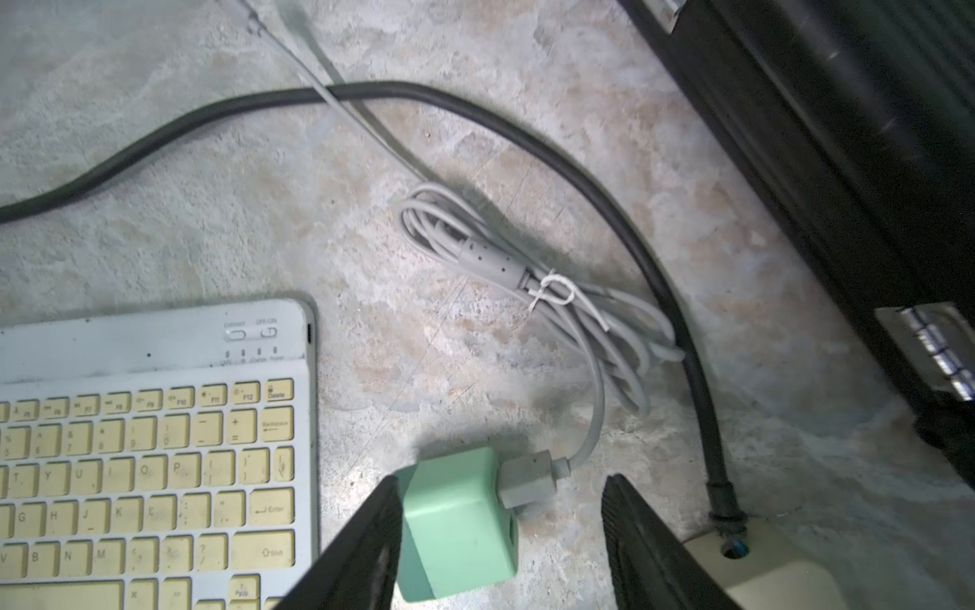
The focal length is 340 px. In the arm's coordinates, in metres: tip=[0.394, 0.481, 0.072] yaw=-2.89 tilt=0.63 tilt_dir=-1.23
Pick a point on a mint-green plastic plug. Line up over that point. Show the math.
Mint-green plastic plug: at (459, 522)
Going straight down, the gripper lands at: (504, 455)
Error right in the image ≈ -0.015 m
Error up in the image ≈ -0.020 m
Image right, in the arm's axes = (cos(yaw), sin(yaw)) = (cos(-2.89), sin(-2.89)) = (-0.969, -0.249)
Image up, in the arm's axes = (-sin(yaw), cos(yaw)) = (0.249, -0.969)
Move = error right × image right + error up × image up = -0.015 × (-0.969, -0.249) + (-0.020) × (0.249, -0.969) = (0.010, 0.023) m
New position = tip + move = (0.394, 0.481) + (0.010, 0.023) = (0.404, 0.504) m
Distance to move = √(0.010² + 0.023²) = 0.025 m
Lined up before moving (within 0.02 m)? 0.025 ≥ 0.02, so no
